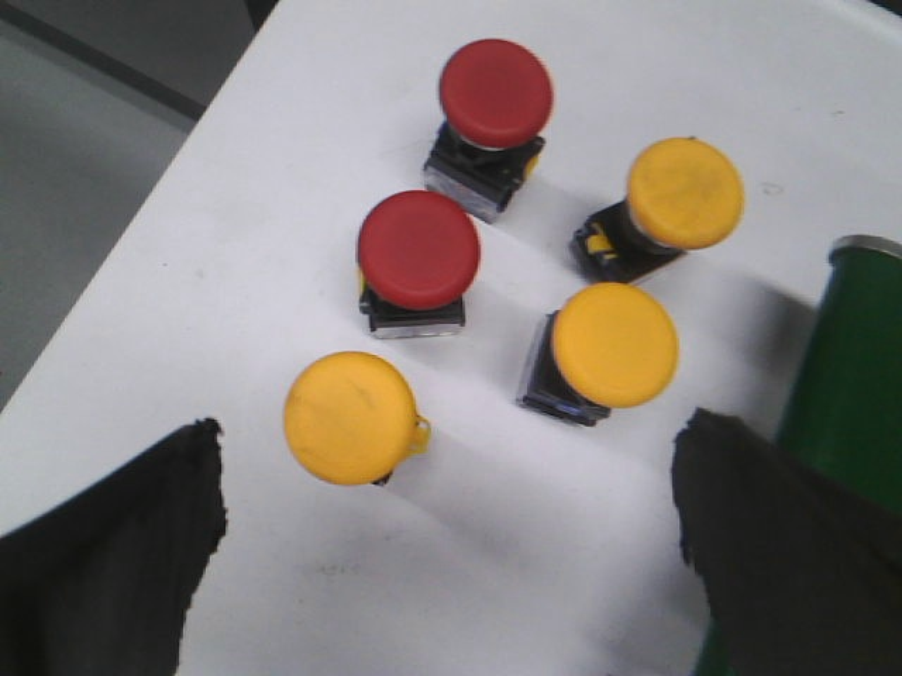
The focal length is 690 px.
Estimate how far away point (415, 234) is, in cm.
21.2
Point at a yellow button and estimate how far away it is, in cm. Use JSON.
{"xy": [615, 345], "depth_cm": 20.8}
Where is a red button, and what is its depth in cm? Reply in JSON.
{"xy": [417, 245], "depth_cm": 21.1}
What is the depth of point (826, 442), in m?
0.212
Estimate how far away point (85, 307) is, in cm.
27.3
